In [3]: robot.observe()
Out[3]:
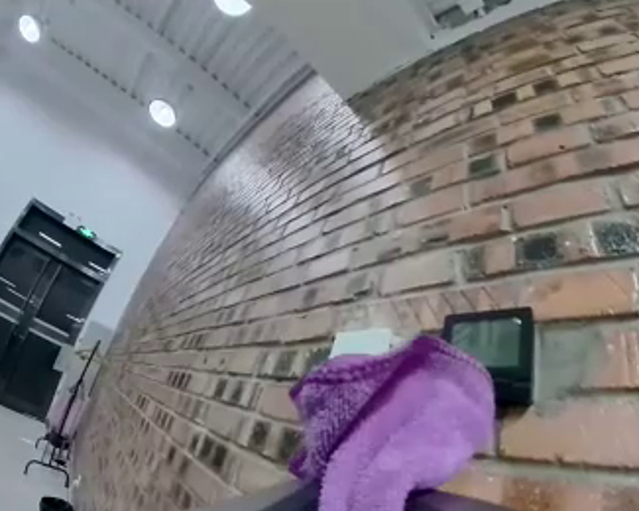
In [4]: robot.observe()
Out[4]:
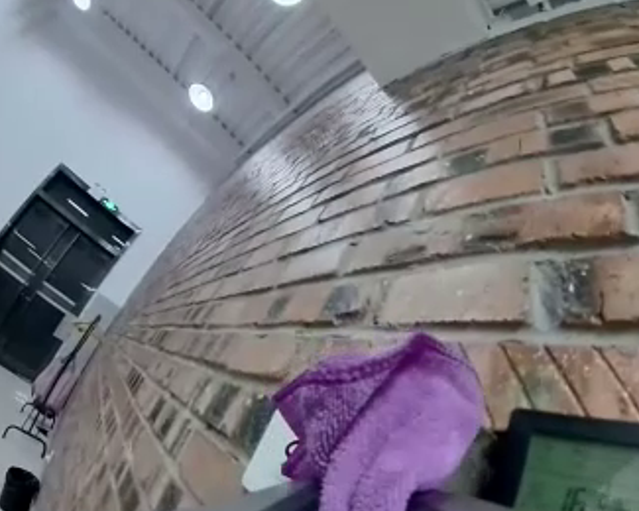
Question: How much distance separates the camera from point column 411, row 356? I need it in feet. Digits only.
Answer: 0.3

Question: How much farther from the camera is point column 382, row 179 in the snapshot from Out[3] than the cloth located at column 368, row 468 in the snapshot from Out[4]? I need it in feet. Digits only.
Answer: 1.7

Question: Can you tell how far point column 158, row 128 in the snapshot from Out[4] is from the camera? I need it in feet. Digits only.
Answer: 18.7

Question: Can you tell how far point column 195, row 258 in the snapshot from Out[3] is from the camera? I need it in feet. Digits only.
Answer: 5.4

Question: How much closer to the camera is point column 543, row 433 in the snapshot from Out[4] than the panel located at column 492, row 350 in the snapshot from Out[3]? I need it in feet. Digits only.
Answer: 0.5

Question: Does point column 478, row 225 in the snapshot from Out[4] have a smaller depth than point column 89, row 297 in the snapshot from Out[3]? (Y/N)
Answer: Y

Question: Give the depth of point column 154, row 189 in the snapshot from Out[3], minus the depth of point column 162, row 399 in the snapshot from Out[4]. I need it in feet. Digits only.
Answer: 17.6

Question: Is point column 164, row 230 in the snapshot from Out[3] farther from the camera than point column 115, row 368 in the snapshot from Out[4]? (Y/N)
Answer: Y

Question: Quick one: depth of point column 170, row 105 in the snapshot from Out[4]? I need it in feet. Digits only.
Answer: 18.9

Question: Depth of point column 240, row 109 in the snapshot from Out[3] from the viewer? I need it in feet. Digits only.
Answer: 16.7

